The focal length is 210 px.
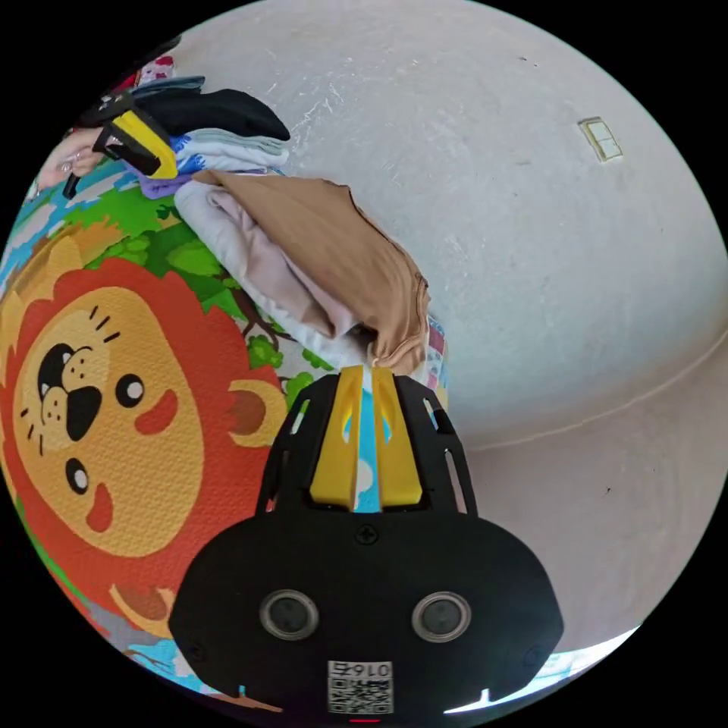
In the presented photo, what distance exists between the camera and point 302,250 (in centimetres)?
27.8
